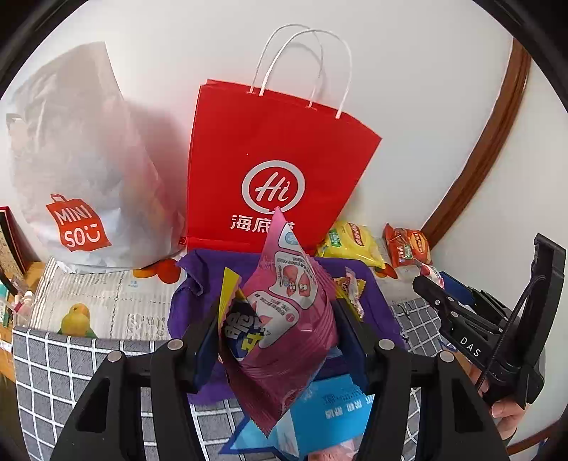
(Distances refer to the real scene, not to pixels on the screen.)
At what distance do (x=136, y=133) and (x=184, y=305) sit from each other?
22.8cm

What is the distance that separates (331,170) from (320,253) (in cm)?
18.0

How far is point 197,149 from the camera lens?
217mm

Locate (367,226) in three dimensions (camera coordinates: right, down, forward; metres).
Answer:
(0.231, -0.054, 0.544)

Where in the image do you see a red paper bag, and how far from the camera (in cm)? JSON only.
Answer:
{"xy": [277, 170], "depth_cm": 26.0}

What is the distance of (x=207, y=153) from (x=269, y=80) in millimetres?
156

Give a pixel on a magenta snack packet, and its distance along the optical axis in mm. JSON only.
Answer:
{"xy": [288, 319], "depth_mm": 92}

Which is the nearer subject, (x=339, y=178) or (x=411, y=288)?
(x=339, y=178)

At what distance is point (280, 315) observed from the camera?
9.2 centimetres

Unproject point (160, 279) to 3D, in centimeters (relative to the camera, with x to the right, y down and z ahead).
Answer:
(-18.4, 5.2, 29.9)

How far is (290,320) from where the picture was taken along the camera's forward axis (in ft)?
0.302

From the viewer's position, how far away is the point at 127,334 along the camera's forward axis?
22.1cm

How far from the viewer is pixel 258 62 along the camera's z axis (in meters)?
0.227

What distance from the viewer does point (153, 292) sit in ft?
0.917

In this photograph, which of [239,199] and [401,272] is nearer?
[239,199]

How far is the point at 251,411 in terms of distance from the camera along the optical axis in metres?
0.093

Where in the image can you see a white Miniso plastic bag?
(82,184)

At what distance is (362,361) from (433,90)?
1.658 feet

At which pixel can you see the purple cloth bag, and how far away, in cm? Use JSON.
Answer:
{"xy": [192, 312], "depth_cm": 25.4}

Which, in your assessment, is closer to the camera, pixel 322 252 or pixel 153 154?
pixel 153 154

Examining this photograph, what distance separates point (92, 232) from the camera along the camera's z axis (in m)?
0.201
